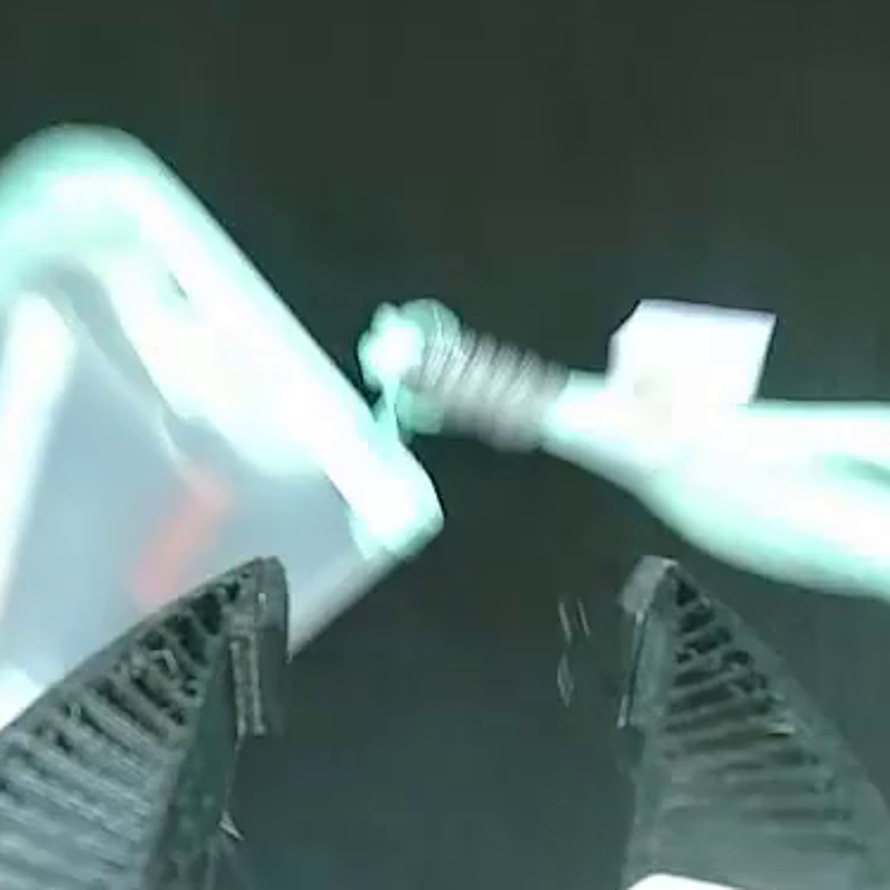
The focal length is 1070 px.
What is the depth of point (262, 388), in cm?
28.8
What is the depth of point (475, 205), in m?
0.277
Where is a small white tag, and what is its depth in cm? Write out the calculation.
Pixel: (675, 352)
Endpoints: (611, 343), (761, 361)
Apparent size = sqrt((761 - 611)^2 + (361 - 343)^2) = 151 px
Real size: about 3.6 cm
Depth = focal length * real size / apparent size = 1070 * 3.6 / 151 = 25.5 cm
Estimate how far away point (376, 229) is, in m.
0.283
